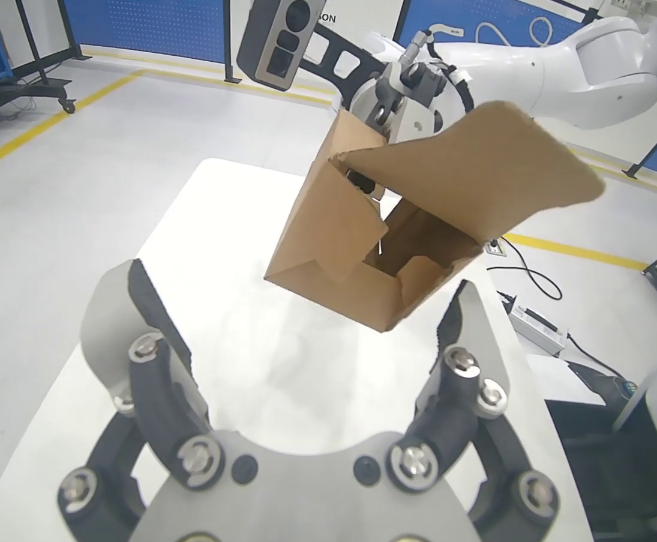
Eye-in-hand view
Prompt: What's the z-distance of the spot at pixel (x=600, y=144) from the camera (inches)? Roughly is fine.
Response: The camera is 112 in from the spot at pixel (x=600, y=144).

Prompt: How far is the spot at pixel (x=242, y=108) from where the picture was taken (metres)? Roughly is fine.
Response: Looks like 2.28 m.

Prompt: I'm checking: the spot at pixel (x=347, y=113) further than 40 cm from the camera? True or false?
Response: false

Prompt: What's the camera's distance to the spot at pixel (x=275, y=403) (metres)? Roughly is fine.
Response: That's 0.31 m.

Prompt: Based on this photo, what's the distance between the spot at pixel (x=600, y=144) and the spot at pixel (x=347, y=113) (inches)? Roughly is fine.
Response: Straight line: 158 in.

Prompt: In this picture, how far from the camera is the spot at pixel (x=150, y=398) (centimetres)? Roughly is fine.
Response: 6 cm from the camera.

